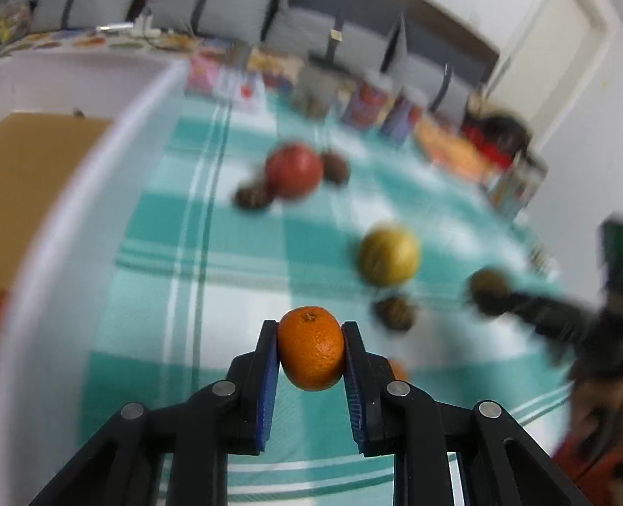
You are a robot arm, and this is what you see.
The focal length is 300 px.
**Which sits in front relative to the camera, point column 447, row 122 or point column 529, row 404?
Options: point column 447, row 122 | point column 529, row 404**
point column 529, row 404

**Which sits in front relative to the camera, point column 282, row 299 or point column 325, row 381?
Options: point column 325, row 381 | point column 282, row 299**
point column 325, row 381

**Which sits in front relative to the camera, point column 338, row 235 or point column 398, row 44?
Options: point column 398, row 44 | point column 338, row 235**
point column 338, row 235

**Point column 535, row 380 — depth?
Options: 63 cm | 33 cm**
33 cm

